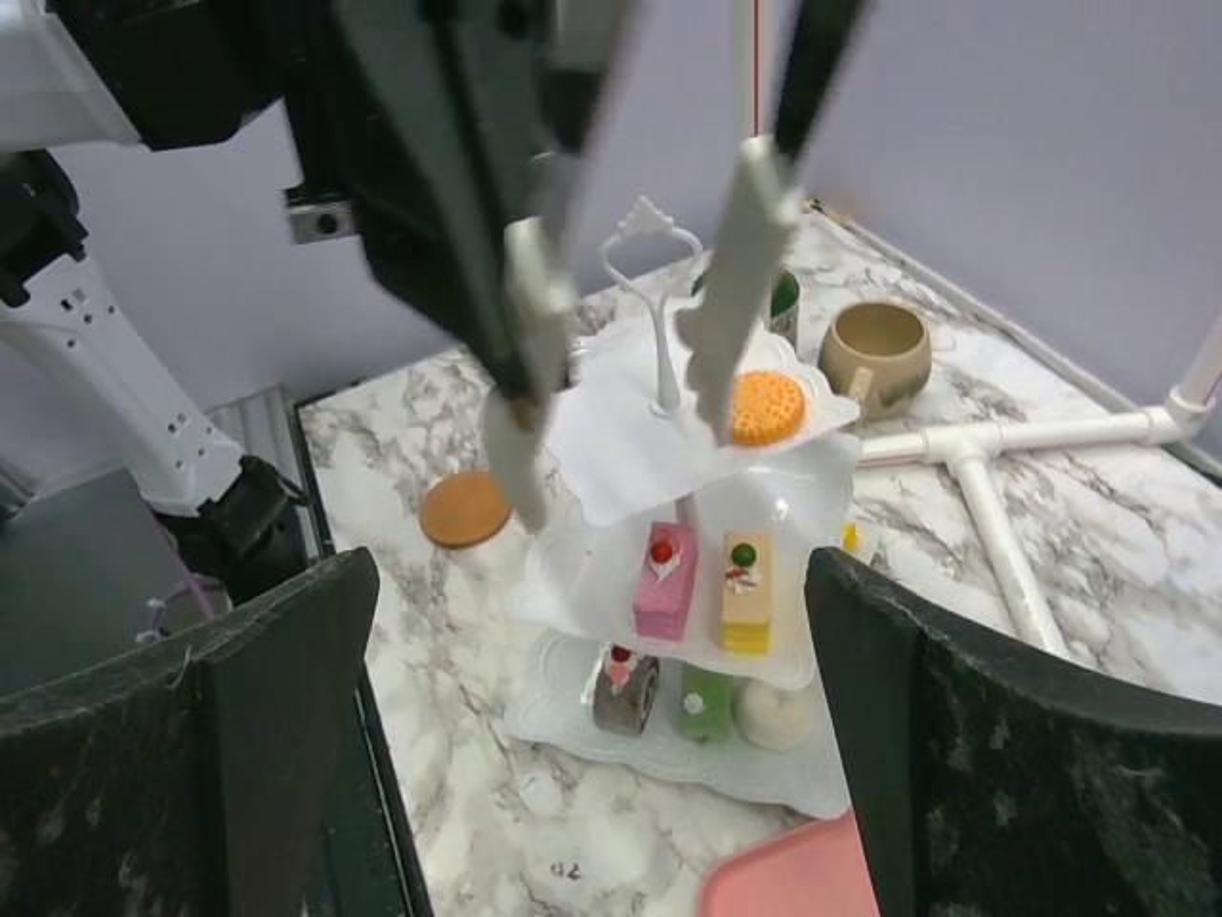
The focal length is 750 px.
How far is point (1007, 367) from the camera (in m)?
0.76
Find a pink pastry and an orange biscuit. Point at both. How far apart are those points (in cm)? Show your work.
Pink pastry: at (669, 572), depth: about 44.3 cm
Orange biscuit: at (770, 402), depth: about 38.5 cm
Difference across the image: about 10.7 cm
Depth difference = 44.3 - 38.5 = 5.8 cm
Distance = sqrt(difference across the image^2 + depth difference^2) = sqrt(10.7^2 + 5.8^2) = 12.2 cm
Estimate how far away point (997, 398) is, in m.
0.73
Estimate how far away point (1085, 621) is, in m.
0.56
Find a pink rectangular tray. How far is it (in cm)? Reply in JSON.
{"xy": [804, 874], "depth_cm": 47.3}
